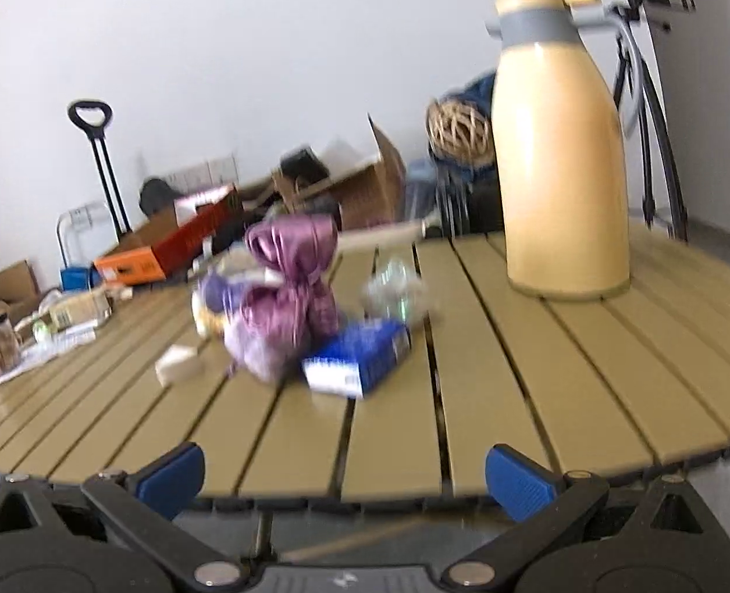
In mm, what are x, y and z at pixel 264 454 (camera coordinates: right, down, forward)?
(-64, 100, 258)

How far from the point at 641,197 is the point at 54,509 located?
147.1 cm

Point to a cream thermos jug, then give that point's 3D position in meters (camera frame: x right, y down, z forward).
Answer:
[561,159], at (0.183, -0.132, 0.361)

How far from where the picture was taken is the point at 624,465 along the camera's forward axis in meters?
0.190

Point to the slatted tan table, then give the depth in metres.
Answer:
[549, 391], 0.270 metres

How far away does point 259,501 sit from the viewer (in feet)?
0.706

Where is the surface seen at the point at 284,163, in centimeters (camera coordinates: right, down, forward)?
(-20.8, -35.2, 108.6)

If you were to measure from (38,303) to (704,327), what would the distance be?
5.799ft

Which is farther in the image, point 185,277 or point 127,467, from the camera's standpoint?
point 185,277

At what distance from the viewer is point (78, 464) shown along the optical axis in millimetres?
269

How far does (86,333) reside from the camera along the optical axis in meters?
0.616

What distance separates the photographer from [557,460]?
20.8 centimetres

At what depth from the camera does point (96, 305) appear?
0.698m

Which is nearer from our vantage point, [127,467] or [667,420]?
[667,420]

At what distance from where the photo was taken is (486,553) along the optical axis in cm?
5.8

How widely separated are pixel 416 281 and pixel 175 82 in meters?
1.241

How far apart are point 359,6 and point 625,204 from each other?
1.083m

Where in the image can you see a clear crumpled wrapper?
(395,286)

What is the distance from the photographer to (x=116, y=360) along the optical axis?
475 millimetres

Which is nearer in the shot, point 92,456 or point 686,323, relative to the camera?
point 92,456
